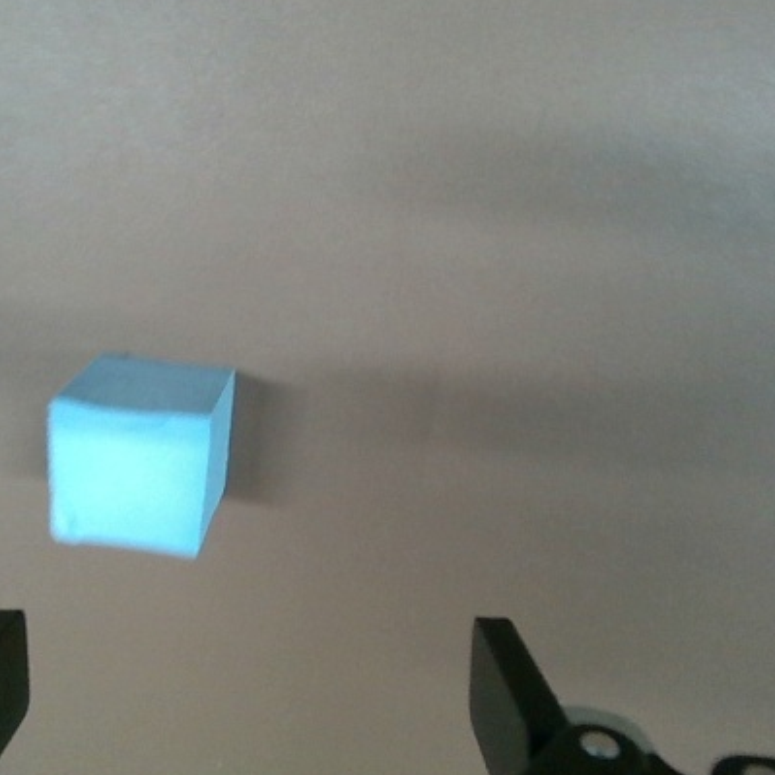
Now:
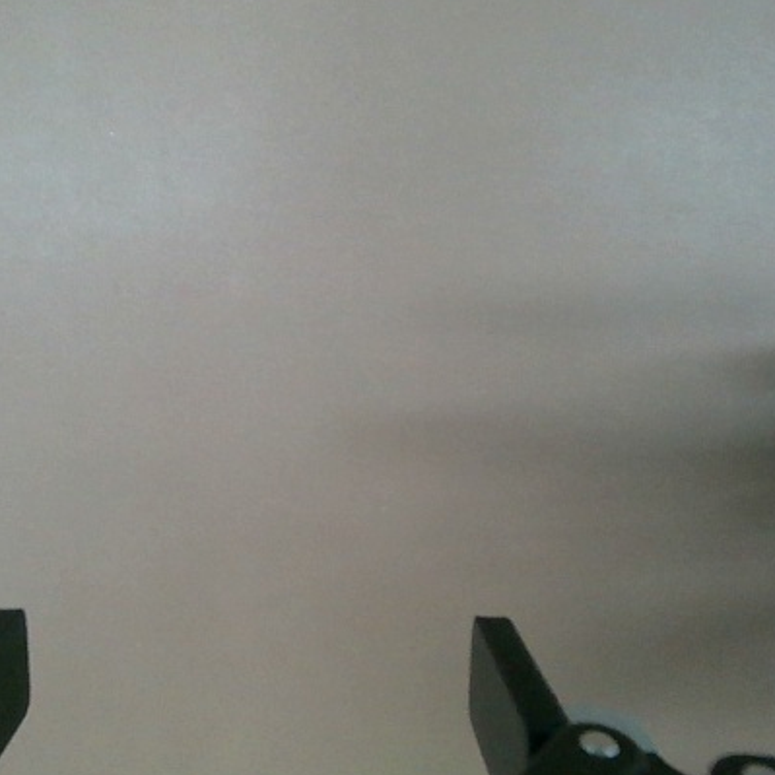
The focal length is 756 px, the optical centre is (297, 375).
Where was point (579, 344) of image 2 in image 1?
[546, 608]
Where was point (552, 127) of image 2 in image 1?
[569, 276]
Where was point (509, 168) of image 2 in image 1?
[485, 331]
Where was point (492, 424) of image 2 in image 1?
[393, 691]
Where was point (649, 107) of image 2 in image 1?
[742, 270]
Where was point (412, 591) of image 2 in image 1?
out of view
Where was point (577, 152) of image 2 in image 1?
[604, 324]
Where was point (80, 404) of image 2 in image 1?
out of view
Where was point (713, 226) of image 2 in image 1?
out of view
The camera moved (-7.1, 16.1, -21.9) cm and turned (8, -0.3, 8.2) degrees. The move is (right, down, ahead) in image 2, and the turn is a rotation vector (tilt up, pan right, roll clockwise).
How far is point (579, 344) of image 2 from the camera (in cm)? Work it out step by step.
In image 1: (546, 608)
Lens distortion: small
Corrected for the turn = (546, 608) rotated by (-8, 0.3, -8.2) degrees = (604, 688)
Shift in y = 688 - 344 = 344 px
Pixels from centre = 688 - 375 = 313 px
Depth = (focal length * move down - pixels from centre * move ahead) / shift = (756 * 16.1 - 313 * (-21.9)) / 344 = (12171.6 - (-6854.7)) / 344 = 19026.3 / 344 = 55.3 cm
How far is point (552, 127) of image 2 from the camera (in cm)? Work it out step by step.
In image 1: (569, 276)
Lens distortion: small
Corrected for the turn = (569, 276) rotated by (-8, 0.3, -8.2) degrees = (561, 344)
Shift in y = 344 - 127 = 217 px
Pixels from centre = 344 - 375 = -31 px
Depth = (focal length * move down - pixels from centre * move ahead) / shift = (756 * 16.1 - (-31) * (-21.9)) / 217 = (12171.6 - 678.9) / 217 = 11492.7 / 217 = 53.0 cm
